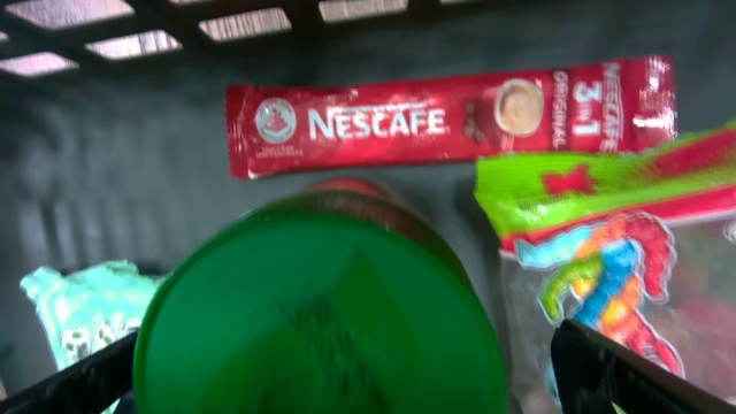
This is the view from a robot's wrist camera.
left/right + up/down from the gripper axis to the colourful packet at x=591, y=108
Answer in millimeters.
right by 77 millimeters, up by 47 millimeters
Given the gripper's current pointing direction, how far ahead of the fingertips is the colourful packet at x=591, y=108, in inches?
approximately 2.3 inches
